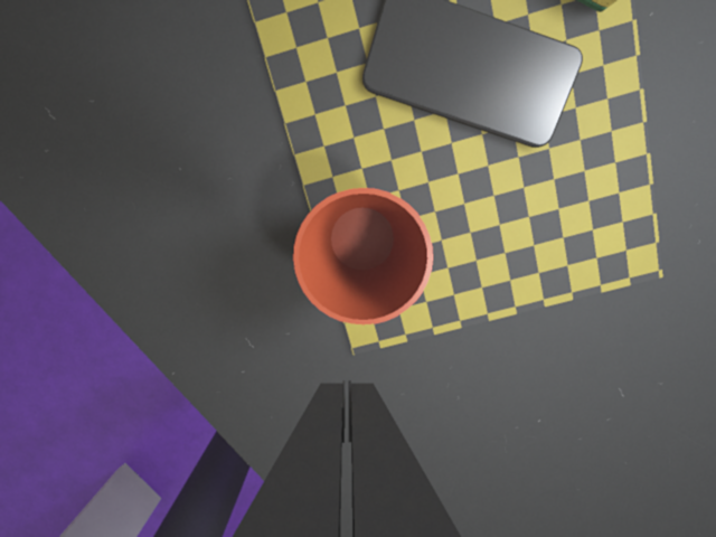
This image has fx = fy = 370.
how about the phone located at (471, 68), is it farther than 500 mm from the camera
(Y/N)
N

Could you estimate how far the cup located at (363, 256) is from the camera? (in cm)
Maybe 29.8 cm.

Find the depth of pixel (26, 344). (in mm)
Roughly 1287 mm.

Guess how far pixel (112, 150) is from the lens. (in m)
0.288 m, roughly.

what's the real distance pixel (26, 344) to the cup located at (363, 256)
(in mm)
Somewhere around 1556 mm.

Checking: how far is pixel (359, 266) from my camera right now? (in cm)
Around 30.0 cm.

